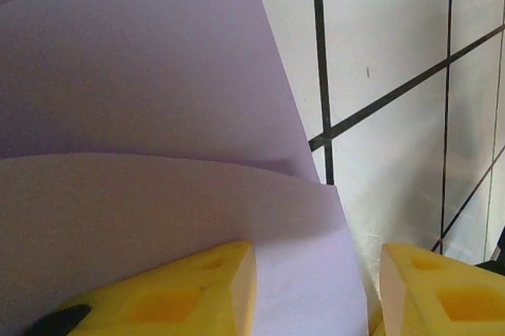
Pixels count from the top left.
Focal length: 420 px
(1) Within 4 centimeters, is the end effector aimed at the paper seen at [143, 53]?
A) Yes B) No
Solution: B
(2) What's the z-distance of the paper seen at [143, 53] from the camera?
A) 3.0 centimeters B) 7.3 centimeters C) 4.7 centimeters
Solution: B
